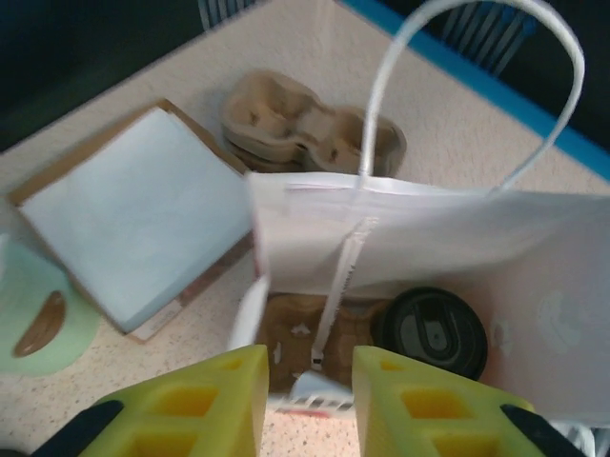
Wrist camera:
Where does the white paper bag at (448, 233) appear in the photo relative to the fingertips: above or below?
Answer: Above.
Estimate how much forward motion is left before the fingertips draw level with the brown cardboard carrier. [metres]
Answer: 0.242 m.
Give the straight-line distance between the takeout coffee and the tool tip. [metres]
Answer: 0.236 m.
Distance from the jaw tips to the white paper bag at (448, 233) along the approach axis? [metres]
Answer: 0.153 m.
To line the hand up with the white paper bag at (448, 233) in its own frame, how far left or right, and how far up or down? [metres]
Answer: 0.092 m to the right, 0.043 m down.
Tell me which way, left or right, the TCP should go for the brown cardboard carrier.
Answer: Left.
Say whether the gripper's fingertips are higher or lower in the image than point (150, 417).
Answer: Higher.
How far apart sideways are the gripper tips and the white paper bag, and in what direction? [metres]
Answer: 0.092 m to the right.
